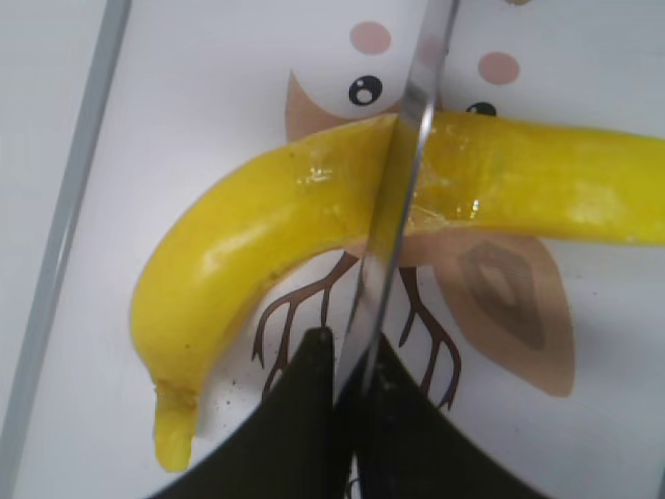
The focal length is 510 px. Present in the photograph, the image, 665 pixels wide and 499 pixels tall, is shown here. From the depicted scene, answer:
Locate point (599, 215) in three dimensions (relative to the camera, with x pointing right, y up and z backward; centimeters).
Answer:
(6.6, 0.5, -12.8)

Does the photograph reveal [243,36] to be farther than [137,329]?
Yes

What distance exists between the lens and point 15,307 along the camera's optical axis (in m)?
0.160

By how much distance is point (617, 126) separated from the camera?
0.525 feet

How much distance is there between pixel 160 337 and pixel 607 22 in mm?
161

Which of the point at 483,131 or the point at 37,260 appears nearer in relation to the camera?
the point at 483,131

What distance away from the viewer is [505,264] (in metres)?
0.160

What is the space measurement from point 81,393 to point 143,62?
10.4 cm

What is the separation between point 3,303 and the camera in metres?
0.160

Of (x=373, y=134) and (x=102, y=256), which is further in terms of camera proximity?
(x=102, y=256)

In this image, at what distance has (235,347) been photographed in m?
0.159

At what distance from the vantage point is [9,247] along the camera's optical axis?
6.31 inches

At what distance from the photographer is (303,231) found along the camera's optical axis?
0.416ft

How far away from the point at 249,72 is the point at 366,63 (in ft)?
0.118

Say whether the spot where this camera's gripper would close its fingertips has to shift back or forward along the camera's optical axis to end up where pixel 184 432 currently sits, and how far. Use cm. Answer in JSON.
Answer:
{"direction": "back", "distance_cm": 3.3}

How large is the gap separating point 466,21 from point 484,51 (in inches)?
0.43

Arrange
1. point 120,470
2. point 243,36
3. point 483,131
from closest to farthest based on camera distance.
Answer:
point 120,470, point 483,131, point 243,36

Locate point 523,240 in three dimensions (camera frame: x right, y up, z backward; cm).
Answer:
(5.8, -0.2, -15.9)

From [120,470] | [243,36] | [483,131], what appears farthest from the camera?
[243,36]

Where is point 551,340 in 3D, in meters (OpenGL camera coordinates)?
(0.068, -0.033, -0.161)

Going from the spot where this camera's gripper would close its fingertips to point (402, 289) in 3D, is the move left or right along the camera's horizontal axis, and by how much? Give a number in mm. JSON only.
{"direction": "right", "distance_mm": 19}

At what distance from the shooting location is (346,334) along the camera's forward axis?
15.7cm

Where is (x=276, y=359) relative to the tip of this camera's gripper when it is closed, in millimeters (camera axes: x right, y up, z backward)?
(-20, -6, -39)

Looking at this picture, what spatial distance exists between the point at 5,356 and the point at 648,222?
0.188 m

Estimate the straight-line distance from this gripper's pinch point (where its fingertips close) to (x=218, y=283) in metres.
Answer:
0.038

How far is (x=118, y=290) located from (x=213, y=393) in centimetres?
7.3

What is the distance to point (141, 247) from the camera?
15.9 cm
